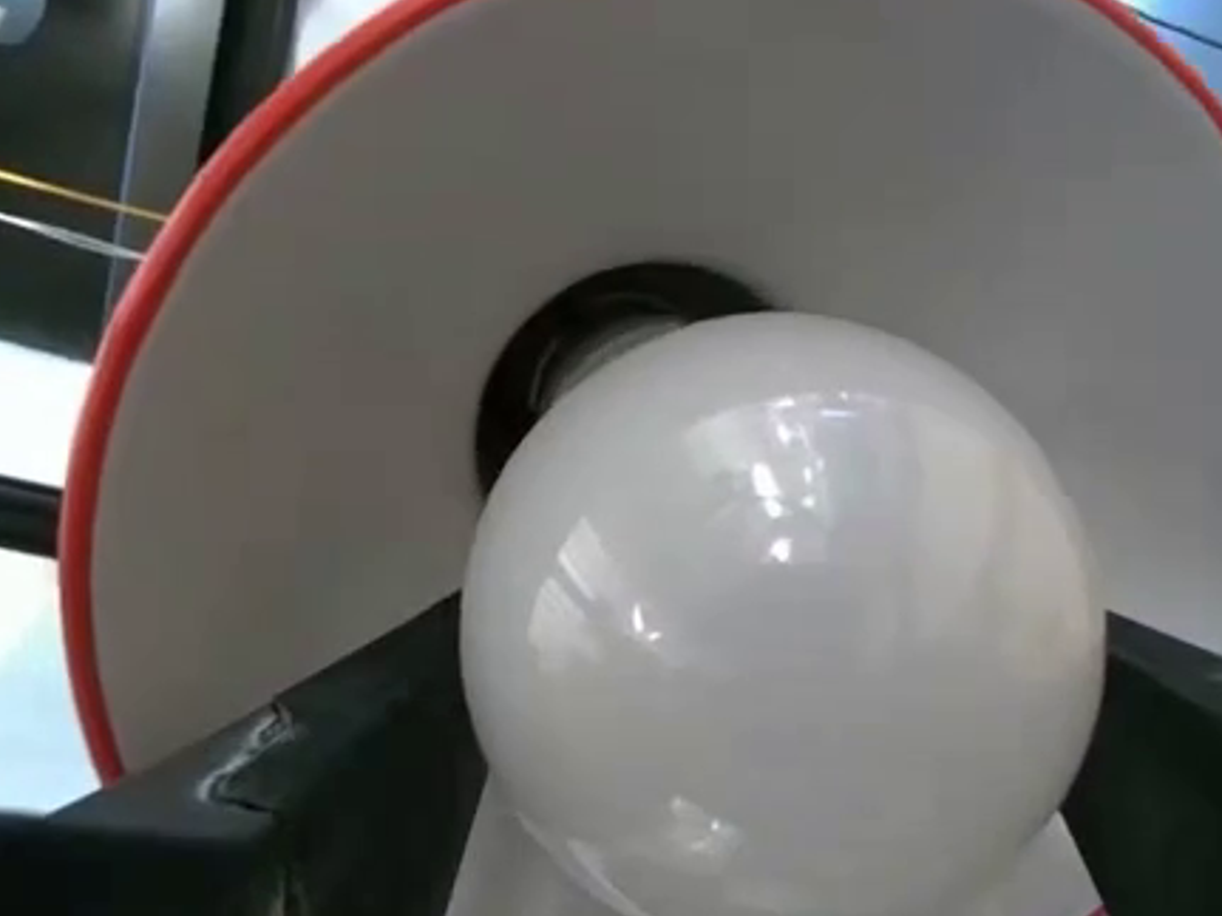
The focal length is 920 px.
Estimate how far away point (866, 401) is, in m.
0.079
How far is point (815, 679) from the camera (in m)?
0.073
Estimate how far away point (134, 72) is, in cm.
245.6
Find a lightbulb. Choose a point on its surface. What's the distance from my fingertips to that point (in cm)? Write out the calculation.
Where the fingertips would meet: at (764, 620), depth ≈ 10.9 cm
Lightbulb: at (778, 619), depth ≈ 7.3 cm
Ahead = object depth - fingertip depth = 7.3 - 10.9 = -3.6 cm
Right of the fingertips ≈ -0.2 cm
Down from the fingertips ≈ -0.6 cm
Distance = √(ahead² + right² + down²) = √((-3.6)² + (-0.2)² + (-0.6)²) = 3.7 cm
